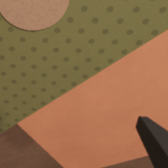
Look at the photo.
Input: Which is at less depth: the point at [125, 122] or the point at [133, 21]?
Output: point at [133, 21]
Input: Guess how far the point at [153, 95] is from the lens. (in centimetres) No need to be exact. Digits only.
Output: 40
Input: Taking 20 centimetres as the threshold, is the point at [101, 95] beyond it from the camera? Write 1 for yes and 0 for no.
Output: 1
